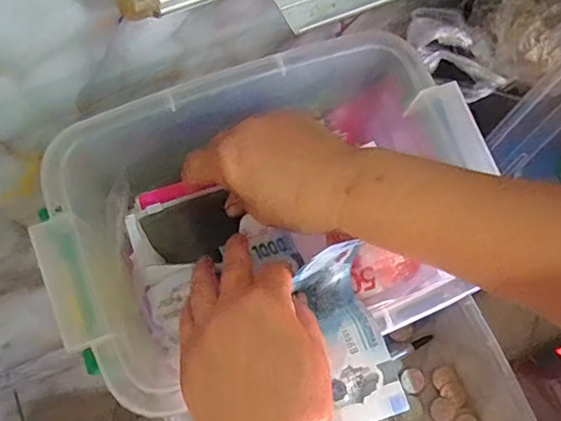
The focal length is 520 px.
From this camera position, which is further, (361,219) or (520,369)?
(520,369)

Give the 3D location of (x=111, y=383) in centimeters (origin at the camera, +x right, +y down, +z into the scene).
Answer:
(-10.0, 10.3, 30.2)

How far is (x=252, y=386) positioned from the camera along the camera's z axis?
0.258 m

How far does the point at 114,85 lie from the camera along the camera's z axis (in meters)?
0.386

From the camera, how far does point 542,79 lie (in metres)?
0.425

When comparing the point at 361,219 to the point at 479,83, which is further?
the point at 479,83

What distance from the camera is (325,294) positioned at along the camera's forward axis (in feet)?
1.163

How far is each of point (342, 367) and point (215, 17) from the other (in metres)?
0.253

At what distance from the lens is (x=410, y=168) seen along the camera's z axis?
0.302 m

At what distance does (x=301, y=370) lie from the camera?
10.28 inches

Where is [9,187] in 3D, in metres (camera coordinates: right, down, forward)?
(-0.221, -0.018, 0.423)

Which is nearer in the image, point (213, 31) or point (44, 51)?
point (44, 51)

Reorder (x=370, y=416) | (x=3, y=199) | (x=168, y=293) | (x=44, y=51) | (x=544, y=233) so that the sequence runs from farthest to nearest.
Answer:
(x=3, y=199)
(x=168, y=293)
(x=44, y=51)
(x=370, y=416)
(x=544, y=233)

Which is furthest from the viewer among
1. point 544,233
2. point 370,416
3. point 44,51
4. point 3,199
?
point 3,199

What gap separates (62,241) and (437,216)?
0.226m

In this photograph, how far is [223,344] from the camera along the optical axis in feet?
0.894

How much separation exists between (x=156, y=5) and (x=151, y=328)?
215mm

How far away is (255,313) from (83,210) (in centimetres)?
14.5

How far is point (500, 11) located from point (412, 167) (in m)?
0.218

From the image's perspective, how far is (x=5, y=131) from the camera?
1.229 ft

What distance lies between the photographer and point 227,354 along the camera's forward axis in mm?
269

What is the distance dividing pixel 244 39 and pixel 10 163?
0.669 feet

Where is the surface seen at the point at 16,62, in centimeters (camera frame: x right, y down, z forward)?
(-16.3, -9.1, 32.6)
